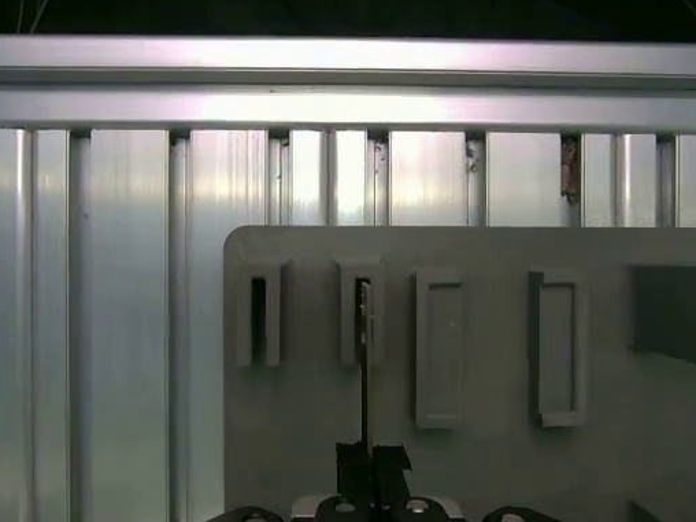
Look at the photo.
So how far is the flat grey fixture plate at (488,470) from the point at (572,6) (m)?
1.111
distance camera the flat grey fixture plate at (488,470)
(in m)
0.214
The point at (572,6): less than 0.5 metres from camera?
no
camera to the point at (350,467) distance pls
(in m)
0.142
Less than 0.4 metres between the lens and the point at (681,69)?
yes
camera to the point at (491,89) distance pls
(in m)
0.221
